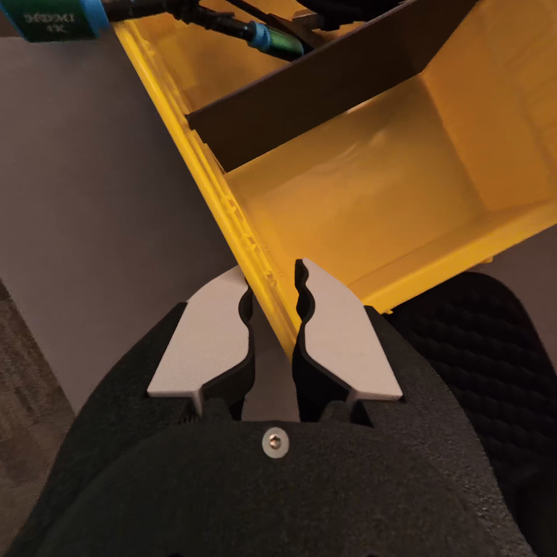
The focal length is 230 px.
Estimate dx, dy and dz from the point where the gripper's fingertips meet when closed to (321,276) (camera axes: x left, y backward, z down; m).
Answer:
(-0.022, 0.032, 0.007)

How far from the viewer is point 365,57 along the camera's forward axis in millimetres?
139

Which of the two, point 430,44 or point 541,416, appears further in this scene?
point 541,416

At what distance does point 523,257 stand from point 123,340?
360 millimetres

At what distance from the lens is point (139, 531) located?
0.126 feet

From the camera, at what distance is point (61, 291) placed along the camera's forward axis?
205mm

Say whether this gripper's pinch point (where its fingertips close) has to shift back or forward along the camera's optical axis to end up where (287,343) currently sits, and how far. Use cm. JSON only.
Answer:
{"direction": "back", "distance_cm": 3.2}

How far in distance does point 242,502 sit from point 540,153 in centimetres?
24.1

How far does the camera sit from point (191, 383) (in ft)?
0.212

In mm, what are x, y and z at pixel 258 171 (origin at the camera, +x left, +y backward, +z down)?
(17, -197, -90)

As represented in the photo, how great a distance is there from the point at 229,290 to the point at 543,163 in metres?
0.216

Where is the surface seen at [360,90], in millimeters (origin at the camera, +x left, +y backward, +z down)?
(-61, -175, -141)

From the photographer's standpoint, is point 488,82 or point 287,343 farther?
point 488,82

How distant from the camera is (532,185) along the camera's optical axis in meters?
0.163

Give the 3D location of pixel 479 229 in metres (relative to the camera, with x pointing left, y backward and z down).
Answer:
(-0.152, -0.176, -0.037)

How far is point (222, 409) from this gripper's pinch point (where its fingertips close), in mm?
96

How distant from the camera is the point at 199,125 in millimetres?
122

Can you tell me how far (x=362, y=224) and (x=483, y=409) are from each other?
0.596 ft

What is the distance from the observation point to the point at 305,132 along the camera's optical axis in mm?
197

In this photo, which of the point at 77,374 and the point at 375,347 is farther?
the point at 77,374

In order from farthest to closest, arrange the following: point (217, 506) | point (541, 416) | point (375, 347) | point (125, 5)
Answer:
point (541, 416) → point (125, 5) → point (375, 347) → point (217, 506)

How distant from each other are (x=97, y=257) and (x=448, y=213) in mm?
306

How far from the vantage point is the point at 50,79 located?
199mm

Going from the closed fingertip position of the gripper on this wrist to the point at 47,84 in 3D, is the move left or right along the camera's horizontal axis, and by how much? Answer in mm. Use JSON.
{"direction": "left", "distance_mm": 196}

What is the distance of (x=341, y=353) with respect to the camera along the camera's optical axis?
7.4 centimetres

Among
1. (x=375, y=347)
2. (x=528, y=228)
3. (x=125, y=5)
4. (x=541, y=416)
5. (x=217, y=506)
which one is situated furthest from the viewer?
(x=541, y=416)

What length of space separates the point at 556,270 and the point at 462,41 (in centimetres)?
20.1
